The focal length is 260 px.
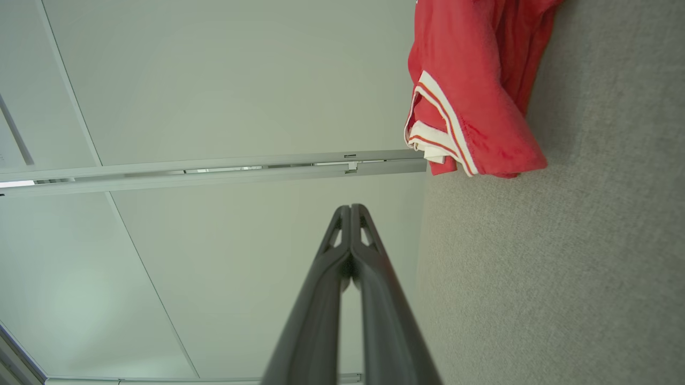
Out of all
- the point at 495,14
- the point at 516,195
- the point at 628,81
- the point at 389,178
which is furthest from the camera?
the point at 389,178

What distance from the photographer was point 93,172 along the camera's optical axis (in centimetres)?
48.1

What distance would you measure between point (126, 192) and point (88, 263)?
8.95 inches

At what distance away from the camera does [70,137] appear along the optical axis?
45.3cm

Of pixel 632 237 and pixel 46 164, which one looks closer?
pixel 632 237

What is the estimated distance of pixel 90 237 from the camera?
0.539m

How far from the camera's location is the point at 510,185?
179 mm

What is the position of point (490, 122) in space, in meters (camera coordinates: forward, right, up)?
(0.142, 0.081, 0.037)

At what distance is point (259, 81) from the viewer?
1.421 feet

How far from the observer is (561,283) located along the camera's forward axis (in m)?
0.145

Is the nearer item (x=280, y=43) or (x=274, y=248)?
(x=280, y=43)

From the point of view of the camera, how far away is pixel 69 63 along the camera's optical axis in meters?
0.407

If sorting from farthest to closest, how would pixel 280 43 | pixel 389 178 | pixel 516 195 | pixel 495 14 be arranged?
pixel 389 178 > pixel 280 43 > pixel 516 195 > pixel 495 14

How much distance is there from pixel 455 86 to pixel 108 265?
0.754 meters

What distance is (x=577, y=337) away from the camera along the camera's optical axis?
0.450 ft

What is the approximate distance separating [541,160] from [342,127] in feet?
1.187

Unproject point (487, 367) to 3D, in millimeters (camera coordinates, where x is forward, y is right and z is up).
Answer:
(227, 130, -158)

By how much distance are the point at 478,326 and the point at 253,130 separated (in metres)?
0.427

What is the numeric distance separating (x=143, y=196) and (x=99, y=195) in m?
0.089

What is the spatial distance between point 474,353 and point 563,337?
127mm

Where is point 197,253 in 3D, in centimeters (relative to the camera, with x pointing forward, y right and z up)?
(56.0, -30.7, -13.6)

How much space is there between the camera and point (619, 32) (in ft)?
0.335

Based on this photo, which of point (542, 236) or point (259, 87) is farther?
point (259, 87)
